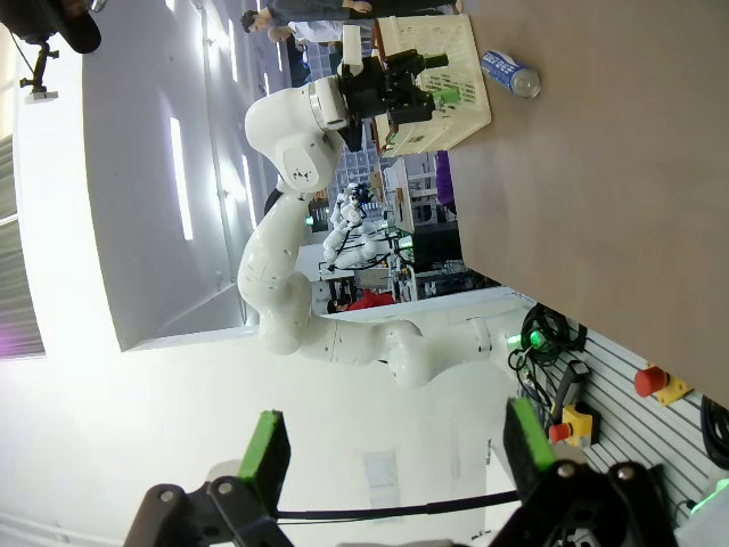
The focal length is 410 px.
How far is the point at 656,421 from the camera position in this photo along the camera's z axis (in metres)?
0.514

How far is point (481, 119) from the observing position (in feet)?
2.505

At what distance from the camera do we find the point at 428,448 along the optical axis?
84.25 inches

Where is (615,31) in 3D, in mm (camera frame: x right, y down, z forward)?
(280, -280, 334)

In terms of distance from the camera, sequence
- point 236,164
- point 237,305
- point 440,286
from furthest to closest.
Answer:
point 236,164 → point 237,305 → point 440,286

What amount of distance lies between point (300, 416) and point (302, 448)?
0.206m

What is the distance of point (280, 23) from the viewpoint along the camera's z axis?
2.608 m

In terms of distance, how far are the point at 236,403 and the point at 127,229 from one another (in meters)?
1.270

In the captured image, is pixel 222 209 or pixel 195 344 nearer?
pixel 195 344

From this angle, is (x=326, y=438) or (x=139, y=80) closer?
(x=326, y=438)

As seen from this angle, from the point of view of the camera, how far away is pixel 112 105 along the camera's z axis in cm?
205.3

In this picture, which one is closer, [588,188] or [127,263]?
[588,188]

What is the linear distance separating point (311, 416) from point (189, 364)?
707mm

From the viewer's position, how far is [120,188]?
2184 millimetres

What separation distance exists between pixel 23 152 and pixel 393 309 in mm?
2397

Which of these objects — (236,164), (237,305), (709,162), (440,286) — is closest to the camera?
(709,162)

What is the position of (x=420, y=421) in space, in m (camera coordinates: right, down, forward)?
(0.304, 0.738, 2.104)

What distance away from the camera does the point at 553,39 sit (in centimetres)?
46.4

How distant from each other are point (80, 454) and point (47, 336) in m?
0.833

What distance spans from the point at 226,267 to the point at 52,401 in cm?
237.8

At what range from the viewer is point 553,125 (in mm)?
535

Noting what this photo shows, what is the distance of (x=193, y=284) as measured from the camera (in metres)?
3.255

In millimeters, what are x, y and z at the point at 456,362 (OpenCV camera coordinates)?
(232, 201, 1006)
